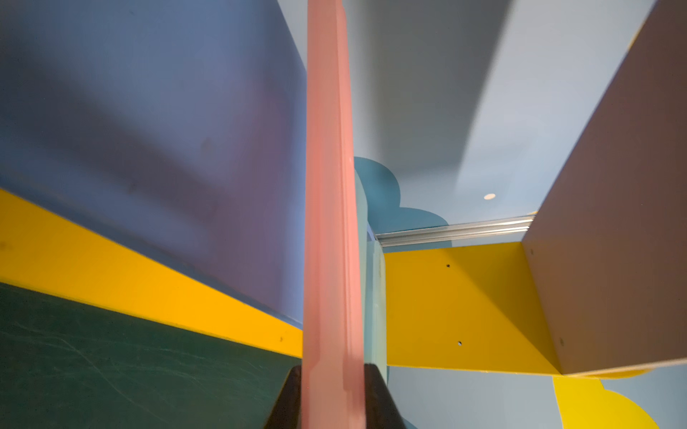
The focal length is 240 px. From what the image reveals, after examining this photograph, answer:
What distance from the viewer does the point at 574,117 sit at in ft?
1.234

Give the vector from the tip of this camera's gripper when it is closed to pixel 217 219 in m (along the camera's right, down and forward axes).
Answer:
(-0.056, -0.056, 0.015)

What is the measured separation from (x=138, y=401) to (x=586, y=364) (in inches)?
17.79

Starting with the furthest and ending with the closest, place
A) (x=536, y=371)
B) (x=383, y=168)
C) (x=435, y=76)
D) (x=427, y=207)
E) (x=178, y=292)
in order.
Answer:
(x=427, y=207) → (x=383, y=168) → (x=536, y=371) → (x=435, y=76) → (x=178, y=292)

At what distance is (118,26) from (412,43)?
300 millimetres

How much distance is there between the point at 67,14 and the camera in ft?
0.220

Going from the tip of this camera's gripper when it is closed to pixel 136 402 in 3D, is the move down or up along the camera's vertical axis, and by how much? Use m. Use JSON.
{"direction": "down", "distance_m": 0.078}

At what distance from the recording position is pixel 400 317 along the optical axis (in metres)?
0.437

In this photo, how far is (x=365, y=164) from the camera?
49.4cm

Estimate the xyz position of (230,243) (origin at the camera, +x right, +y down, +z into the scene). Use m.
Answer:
(-0.053, 0.005, 0.117)

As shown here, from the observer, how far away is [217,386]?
10.60 inches

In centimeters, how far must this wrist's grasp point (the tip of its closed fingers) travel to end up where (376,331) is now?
24.3

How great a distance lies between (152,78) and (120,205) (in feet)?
0.150

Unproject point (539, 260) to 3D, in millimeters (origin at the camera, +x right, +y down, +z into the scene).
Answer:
(303, 38, 362)

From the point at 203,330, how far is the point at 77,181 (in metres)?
0.224

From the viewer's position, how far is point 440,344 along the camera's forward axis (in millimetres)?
398

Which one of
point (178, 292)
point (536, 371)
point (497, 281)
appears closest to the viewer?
point (178, 292)

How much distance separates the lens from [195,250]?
9.9 centimetres

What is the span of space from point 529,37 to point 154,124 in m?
0.384

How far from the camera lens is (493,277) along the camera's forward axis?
16.30 inches

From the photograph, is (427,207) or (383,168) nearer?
(383,168)

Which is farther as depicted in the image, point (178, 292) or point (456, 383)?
point (456, 383)

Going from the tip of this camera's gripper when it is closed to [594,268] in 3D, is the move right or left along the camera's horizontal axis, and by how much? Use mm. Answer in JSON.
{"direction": "right", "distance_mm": 263}

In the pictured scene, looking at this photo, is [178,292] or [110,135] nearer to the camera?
[110,135]

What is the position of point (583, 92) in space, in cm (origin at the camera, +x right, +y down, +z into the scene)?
(34.3, -18.6, 33.7)

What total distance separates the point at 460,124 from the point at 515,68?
0.309 feet

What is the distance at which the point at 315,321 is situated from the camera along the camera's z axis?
0.077m
